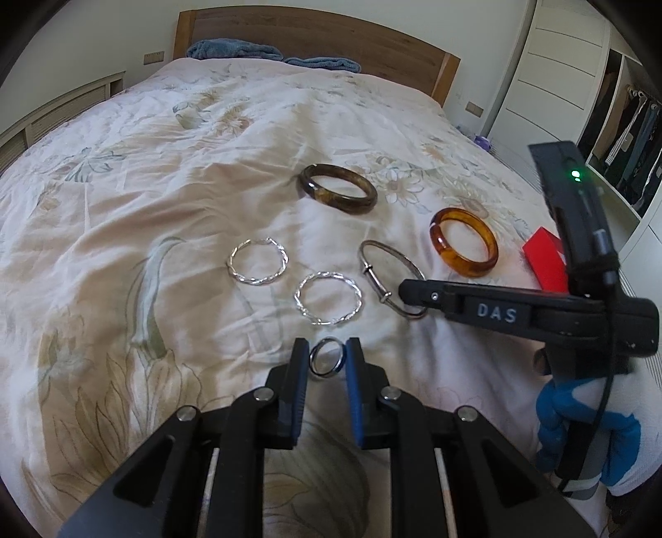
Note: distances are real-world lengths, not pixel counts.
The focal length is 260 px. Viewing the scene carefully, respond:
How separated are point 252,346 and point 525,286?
0.262 meters

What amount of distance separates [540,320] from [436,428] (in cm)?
6.0

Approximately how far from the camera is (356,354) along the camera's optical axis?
10.3 centimetres

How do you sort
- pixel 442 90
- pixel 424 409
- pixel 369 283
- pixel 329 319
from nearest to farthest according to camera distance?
pixel 424 409
pixel 329 319
pixel 369 283
pixel 442 90

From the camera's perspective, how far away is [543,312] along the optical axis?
0.072m

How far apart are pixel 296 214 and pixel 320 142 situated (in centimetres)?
17.1

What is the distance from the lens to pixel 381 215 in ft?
0.729

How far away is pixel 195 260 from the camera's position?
0.429 feet

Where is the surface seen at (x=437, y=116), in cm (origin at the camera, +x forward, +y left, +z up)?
(100.7, -55.7, 82.4)

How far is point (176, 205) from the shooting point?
135 millimetres

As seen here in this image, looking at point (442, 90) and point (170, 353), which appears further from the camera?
point (442, 90)

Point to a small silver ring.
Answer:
(326, 356)

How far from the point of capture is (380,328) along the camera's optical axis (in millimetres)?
142

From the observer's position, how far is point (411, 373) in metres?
0.128

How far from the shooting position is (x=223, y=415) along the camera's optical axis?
0.214ft

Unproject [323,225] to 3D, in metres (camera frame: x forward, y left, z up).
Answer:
(0.190, 0.003, 0.041)

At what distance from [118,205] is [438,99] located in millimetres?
1936

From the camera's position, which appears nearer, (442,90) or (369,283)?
(369,283)

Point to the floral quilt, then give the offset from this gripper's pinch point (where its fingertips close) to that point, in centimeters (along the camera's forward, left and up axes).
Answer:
(123, 215), offset (-1.2, 12.8, 7.4)
